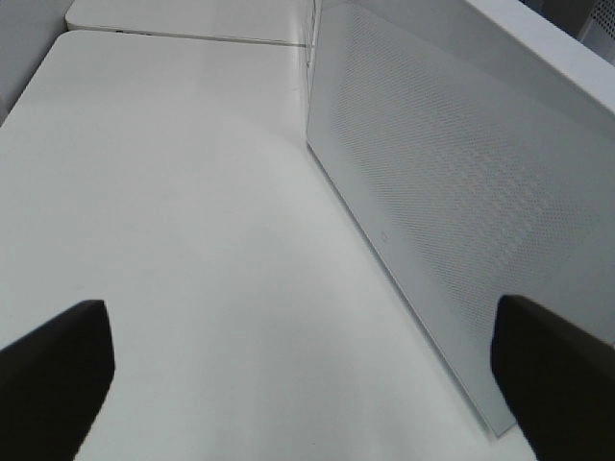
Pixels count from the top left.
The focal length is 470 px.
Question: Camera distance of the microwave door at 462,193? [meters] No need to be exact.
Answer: 0.32 meters

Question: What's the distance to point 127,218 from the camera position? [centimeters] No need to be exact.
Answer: 47 centimeters

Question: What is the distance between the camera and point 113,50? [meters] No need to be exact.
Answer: 0.69 meters

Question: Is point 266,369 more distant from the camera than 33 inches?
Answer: no

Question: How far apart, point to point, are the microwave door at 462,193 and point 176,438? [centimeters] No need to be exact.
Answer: 26 centimeters

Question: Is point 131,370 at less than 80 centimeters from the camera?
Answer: yes

